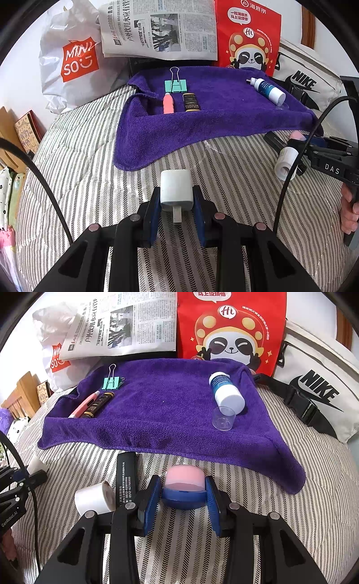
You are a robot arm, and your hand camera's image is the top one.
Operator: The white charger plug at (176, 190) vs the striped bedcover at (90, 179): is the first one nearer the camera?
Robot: yes
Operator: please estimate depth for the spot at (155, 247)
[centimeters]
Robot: 9.5
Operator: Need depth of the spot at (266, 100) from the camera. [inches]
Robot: 9.5
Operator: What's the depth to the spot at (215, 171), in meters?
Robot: 0.141
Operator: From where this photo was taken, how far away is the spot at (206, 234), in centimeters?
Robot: 6.8
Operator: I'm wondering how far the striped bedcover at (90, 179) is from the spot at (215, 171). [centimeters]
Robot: 14.3
